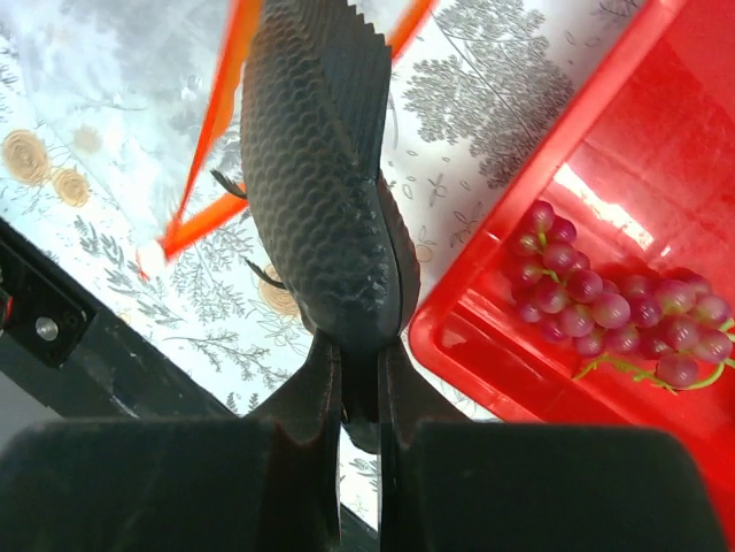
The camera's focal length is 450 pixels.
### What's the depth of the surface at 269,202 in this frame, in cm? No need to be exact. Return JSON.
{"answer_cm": 13}

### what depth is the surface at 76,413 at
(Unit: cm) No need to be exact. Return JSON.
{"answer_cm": 39}

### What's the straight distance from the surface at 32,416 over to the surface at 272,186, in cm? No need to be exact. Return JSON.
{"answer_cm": 41}

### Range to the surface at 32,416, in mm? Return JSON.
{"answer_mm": 398}

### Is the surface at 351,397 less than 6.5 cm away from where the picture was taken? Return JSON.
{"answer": false}

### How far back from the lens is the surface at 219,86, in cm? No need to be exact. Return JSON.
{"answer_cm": 29}

